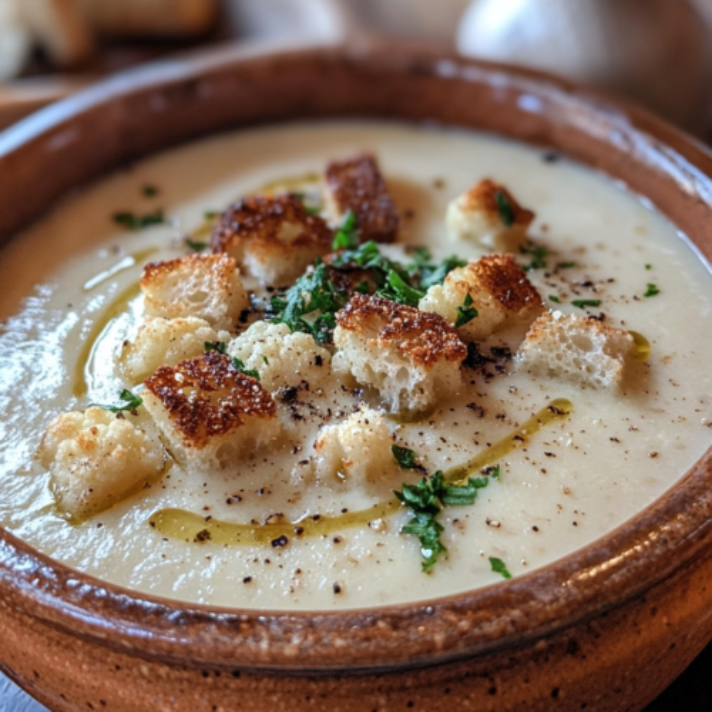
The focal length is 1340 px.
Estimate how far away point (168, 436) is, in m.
0.253
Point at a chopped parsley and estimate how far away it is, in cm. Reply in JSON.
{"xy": [432, 507], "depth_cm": 24.2}
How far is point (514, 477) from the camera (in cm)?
24.9
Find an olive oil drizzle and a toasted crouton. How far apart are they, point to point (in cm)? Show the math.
Olive oil drizzle: at (351, 519), depth ≈ 24.3 cm
Toasted crouton: at (210, 410), depth ≈ 25.0 cm
Gap in the image plane ≈ 3.3 cm
Depth gap = 25.0 - 24.3 = 0.7 cm
Distance = √(gap in the image plane² + depth gap²) = √(3.3² + 0.7²) = 3.4 cm
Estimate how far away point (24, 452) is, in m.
0.260
